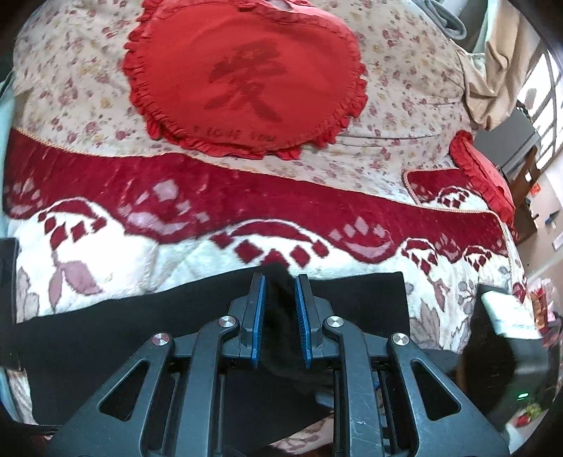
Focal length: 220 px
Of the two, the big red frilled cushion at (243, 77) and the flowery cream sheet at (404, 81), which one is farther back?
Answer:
I think the flowery cream sheet.
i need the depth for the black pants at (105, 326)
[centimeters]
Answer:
About 10.9 centimeters.
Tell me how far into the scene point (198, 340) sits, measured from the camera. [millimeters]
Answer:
Looks like 67 millimeters.
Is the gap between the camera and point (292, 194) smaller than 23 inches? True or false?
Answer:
true
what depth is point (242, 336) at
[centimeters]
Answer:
About 7.3 centimeters from the camera.
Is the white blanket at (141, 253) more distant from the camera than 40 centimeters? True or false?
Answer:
false
